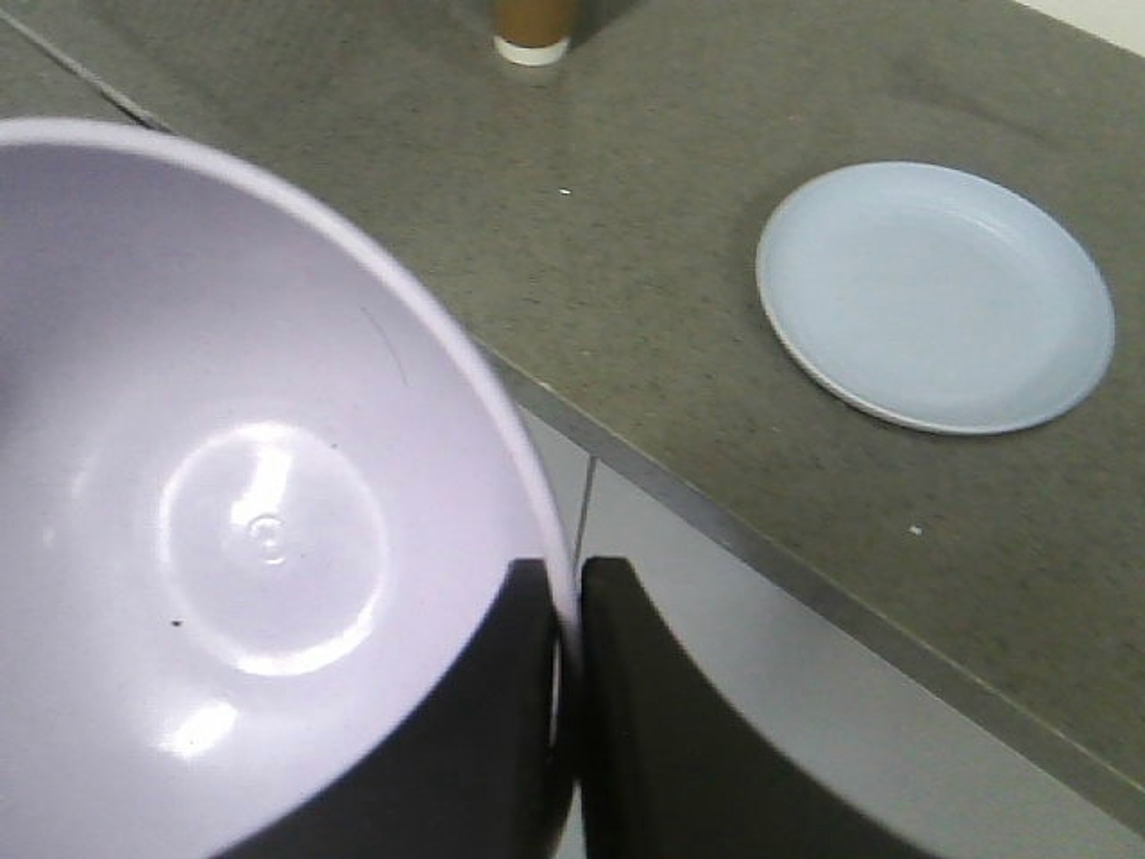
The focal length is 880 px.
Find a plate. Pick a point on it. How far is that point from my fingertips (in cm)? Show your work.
Where the fingertips would meet: pixel (569, 620), depth ≈ 12.0 cm
Plate: pixel (932, 297), depth ≈ 58.9 cm
Ahead = object depth - fingertip depth = 58.9 - 12.0 = 46.9 cm
Right of the fingertips ≈ 24.1 cm
Down from the fingertips ≈ -9.7 cm
Straight-line distance = √(ahead² + right² + down²) = √(46.9² + 24.1² + (-9.7)²) = 53.6 cm
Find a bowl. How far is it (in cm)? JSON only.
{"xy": [231, 519], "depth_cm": 17.0}
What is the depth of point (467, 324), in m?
0.57
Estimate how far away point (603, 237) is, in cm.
62.1
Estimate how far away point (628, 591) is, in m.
0.11
